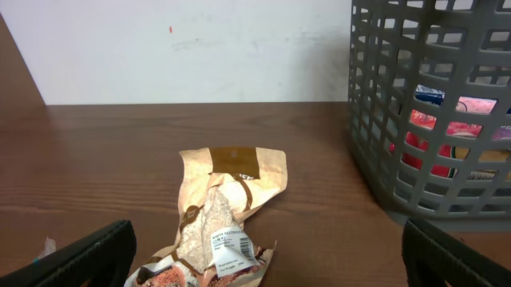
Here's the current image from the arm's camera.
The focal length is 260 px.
- Robot, is the brown packet at (235, 178) under 5 inches from your finger tips?
= no
